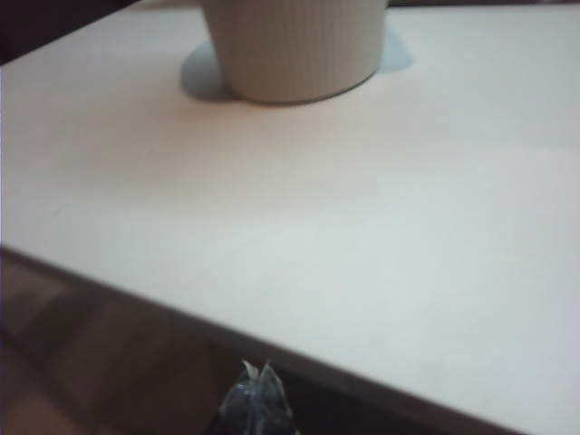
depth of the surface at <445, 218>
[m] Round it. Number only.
0.28
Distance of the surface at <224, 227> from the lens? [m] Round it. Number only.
0.30
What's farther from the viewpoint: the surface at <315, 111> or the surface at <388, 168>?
surface at <315, 111>
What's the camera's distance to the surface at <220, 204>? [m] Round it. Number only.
0.33
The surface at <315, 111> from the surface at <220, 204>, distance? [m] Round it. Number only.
0.16
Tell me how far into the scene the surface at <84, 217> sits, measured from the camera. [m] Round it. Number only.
0.34
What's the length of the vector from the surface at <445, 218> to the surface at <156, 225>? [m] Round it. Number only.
0.21
